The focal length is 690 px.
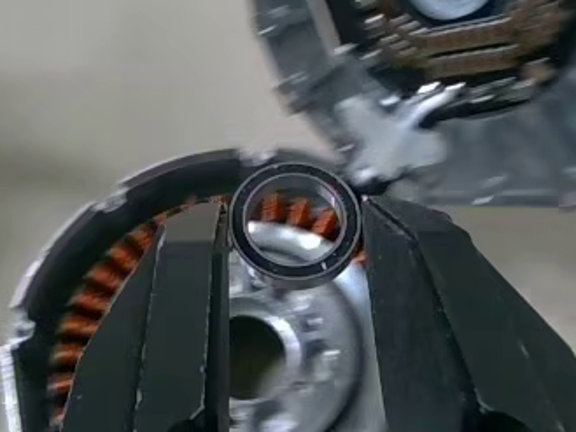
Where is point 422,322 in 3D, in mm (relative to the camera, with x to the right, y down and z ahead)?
(15, 12, 78)

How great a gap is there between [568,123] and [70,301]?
10.1 centimetres

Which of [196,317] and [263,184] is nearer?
[196,317]

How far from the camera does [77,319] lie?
14.0 cm

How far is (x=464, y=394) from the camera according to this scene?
68 mm

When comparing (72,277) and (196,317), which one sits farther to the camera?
(72,277)

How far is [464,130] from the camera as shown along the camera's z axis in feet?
0.435

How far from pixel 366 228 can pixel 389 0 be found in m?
0.057

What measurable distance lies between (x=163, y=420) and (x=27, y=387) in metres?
0.079

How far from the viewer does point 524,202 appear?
5.17 inches

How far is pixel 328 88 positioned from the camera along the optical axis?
14.3cm

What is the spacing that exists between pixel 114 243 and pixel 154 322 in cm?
8.1

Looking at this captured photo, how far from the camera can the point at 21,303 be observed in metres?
0.135

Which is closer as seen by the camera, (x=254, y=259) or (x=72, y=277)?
(x=254, y=259)

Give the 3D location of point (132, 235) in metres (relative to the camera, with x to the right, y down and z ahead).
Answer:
(-0.034, 0.004, 0.149)

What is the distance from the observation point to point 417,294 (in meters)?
0.080

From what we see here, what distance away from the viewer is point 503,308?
0.076 m

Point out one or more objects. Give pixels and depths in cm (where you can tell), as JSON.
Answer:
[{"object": "thin metal ring", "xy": [296, 224]}, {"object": "housing", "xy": [91, 299], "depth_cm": 14.2}]
